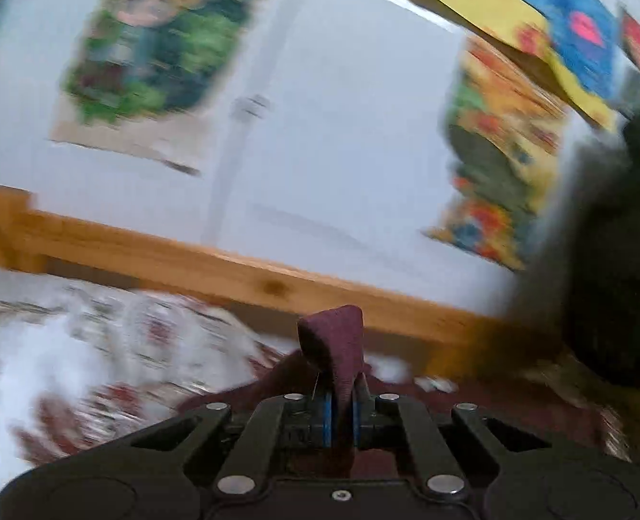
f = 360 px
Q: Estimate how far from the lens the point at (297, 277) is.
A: 18.4 in
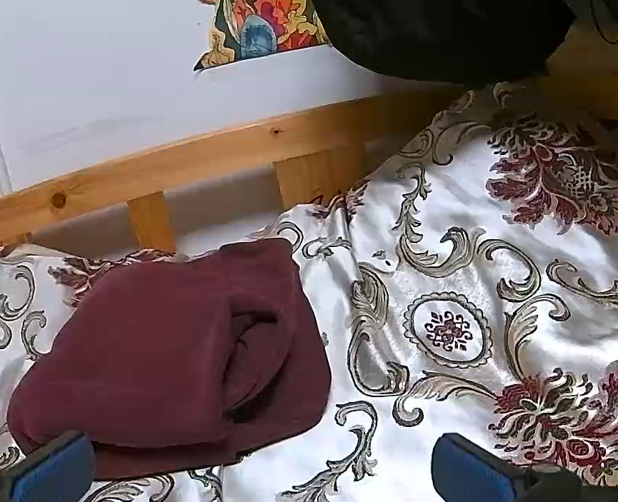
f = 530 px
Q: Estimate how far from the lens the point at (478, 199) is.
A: 19.1 in
